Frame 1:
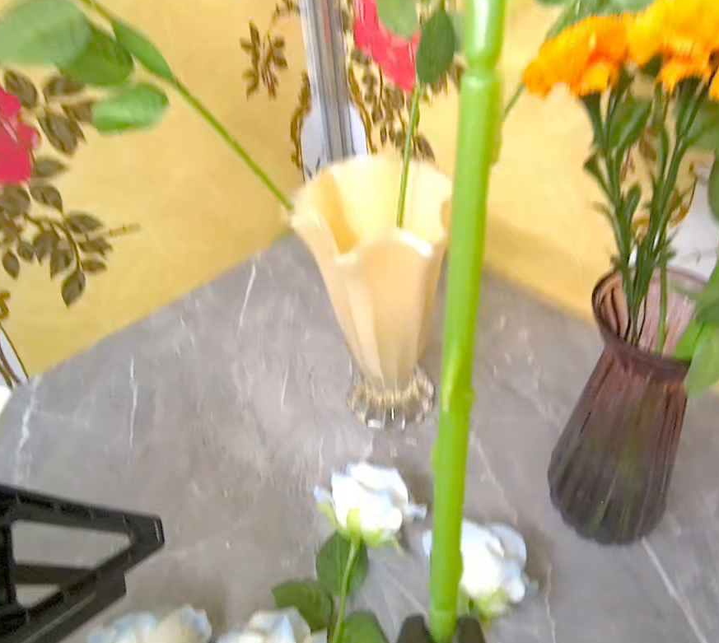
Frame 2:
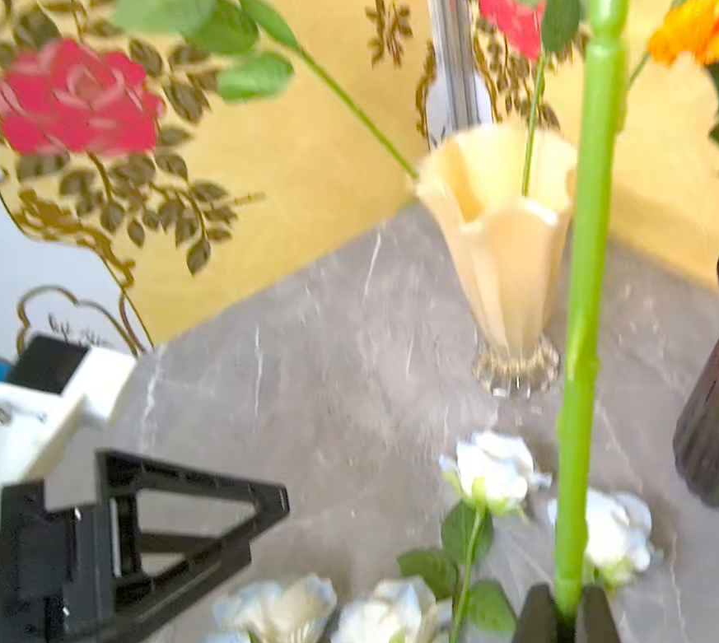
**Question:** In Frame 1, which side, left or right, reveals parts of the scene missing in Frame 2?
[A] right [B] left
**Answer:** [A] right

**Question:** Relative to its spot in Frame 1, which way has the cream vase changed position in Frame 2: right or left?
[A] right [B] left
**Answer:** [A] right

